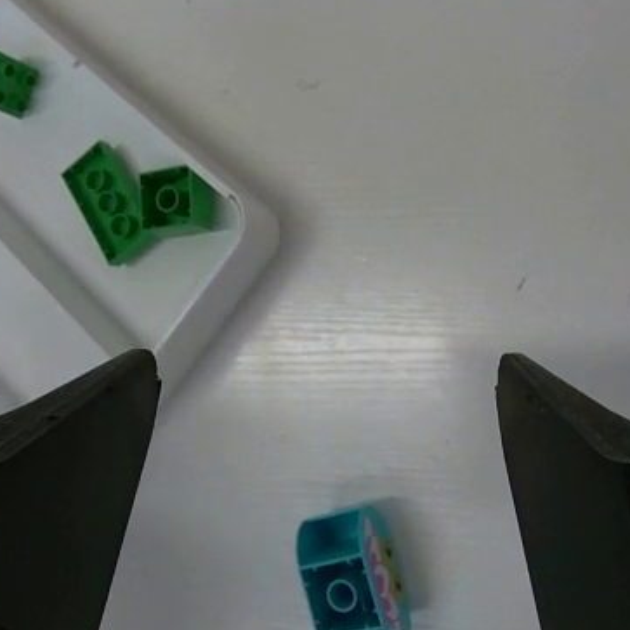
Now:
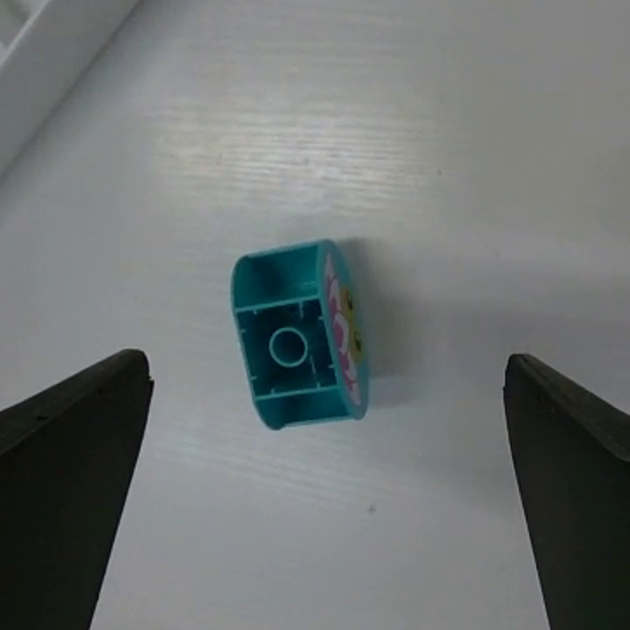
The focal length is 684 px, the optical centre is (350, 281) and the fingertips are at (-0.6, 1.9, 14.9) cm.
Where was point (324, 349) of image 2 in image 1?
[368, 597]
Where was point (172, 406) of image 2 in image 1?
out of view
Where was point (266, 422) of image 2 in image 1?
out of view
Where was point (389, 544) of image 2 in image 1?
out of view
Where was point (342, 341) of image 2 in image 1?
[383, 587]
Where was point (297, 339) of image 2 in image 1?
[347, 589]
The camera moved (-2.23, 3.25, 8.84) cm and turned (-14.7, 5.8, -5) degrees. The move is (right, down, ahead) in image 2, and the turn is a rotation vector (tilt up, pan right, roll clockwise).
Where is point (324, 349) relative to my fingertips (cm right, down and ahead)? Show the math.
Match in image 1: (368, 597)
Lens distortion: small
With the camera's turn undone = (368, 597) rotated by (14.7, -5.8, 5) degrees = (281, 401)
Shift in y = 401 - 349 = 52 px
Pixels from centre = 401 - 281 = 120 px
Depth = (focal length * move down - pixels from centre * move ahead) / shift = (684 * 3.25 - 120 * 8.84) / 52 = (2223 - 1060.8) / 52 = 1162.2 / 52 = 22.4 cm
Right of the camera = (x - centre x) * depth / focal length = (324 - 350) * 22.4 / 684 = -0.9 cm
Down from the camera = (y - centre y) * depth / focal length = (349 - 281) * 22.4 / 684 = 2.2 cm
From the fingertips = (right, down, depth) - fingertips = (-0.9, 2.2, 22.4) - (-0.6, 1.9, 14.9) = (-0.3, 0.3, 7.5) cm
Would the fingertips close on that exact spot? no
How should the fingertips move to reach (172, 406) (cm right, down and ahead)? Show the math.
Match in image 1: out of view, so can't triangulate
Depth by eye ≈ 27.8 cm
Right of the camera = (x - centre x) * depth / focal length = (172 - 350) * 27.8 / 684 = -7.2 cm
Down from the camera = (y - centre y) * depth / focal length = (406 - 281) * 27.8 / 684 = 5.1 cm
From the fingertips = (right, down, depth) - fingertips = (-7.2, 5.1, 27.8) - (-0.6, 1.9, 14.9) = (-6.6, 3.2, 12.9) cm
Would the fingertips close on that exact spot? no
